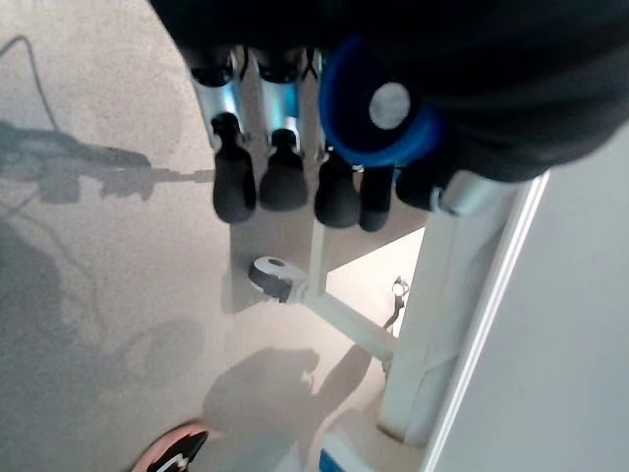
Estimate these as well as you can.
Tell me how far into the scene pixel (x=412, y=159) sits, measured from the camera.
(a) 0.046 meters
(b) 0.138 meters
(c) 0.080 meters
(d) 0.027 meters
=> c
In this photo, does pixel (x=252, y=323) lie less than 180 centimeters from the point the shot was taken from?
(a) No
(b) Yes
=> b
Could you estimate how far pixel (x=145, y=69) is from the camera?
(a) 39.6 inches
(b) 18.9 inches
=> b
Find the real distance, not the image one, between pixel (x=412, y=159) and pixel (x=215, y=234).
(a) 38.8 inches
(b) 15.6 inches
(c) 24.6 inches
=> c
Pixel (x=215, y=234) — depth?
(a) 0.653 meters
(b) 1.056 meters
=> a
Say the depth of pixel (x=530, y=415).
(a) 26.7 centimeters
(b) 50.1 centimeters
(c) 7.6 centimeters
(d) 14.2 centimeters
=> a
